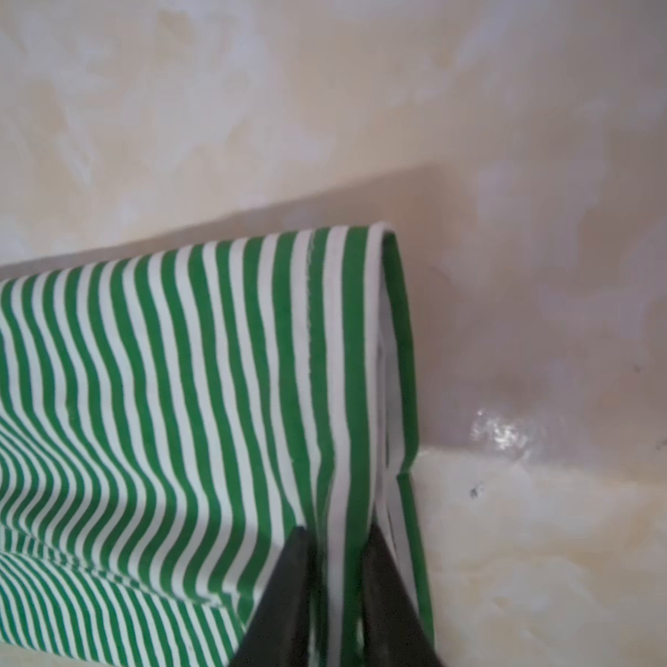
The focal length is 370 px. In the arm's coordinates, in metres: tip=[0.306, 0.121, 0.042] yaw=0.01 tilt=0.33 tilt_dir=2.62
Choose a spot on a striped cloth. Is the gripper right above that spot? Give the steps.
Striped cloth: pixel (77, 441)
Where the gripper would land: (328, 545)
Gap right in the image ≈ -0.098 m
Gap up in the image ≈ 0.002 m
Image right, in the arm's axes = (cos(yaw), sin(yaw)) = (cos(0.01), sin(0.01)) = (1.000, 0.010)
Image up, in the arm's axes = (-sin(yaw), cos(yaw)) = (-0.010, 1.000)
Move = gap right × image right + gap up × image up = -0.098 × (1.000, 0.010) + 0.002 × (-0.010, 1.000) = (-0.098, 0.001) m
New position = tip + move = (0.306, 0.121) + (-0.098, 0.001) = (0.208, 0.122) m
Distance to move = √((-0.098)² + 0.001²) = 0.098 m
Lined up (within 0.02 m)? 0.098 ≥ 0.02, so no
